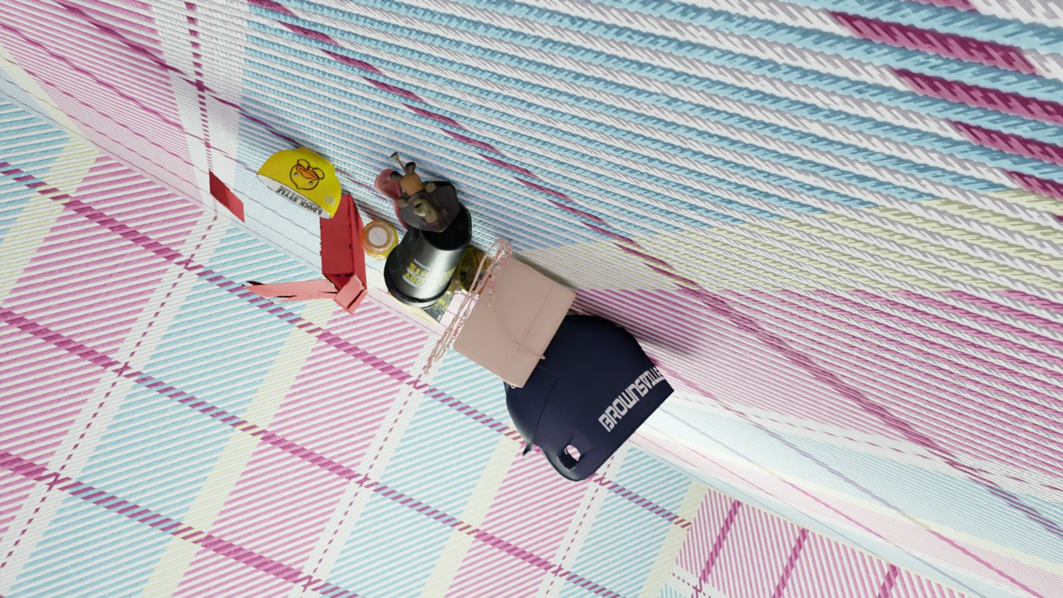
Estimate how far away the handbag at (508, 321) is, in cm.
100.1
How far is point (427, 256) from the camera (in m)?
0.962
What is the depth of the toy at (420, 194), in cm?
86.7
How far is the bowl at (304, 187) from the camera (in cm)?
107.7
